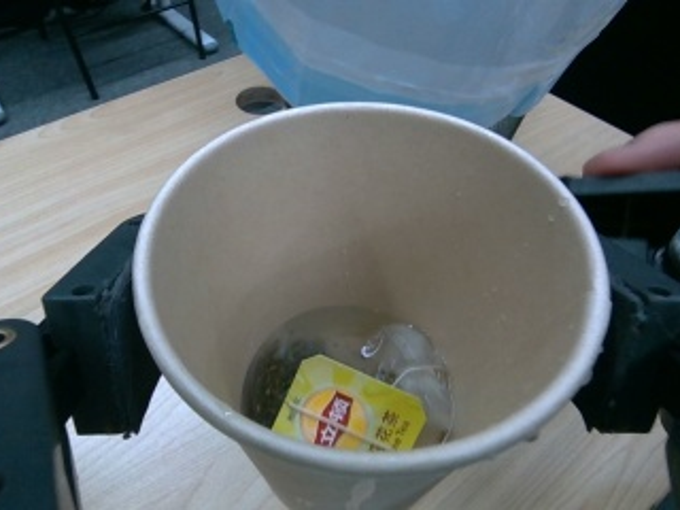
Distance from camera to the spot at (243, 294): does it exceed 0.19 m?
No
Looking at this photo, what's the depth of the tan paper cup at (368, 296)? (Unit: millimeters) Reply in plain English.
The z-distance from the camera to the tan paper cup at (368, 296) is 125 mm.
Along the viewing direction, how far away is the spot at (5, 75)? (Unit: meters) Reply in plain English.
Seen from the camera, the spot at (5, 75) lies at a depth of 1.527 m.
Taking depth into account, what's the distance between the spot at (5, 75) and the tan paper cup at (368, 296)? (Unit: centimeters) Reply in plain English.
The segment joining the spot at (5, 75) and the tan paper cup at (368, 296) has a length of 192.9 cm.
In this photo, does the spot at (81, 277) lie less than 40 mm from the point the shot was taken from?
No
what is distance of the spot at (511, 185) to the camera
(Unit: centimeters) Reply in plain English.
Relative to the camera, the spot at (511, 185) sits at a depth of 9.0 cm.
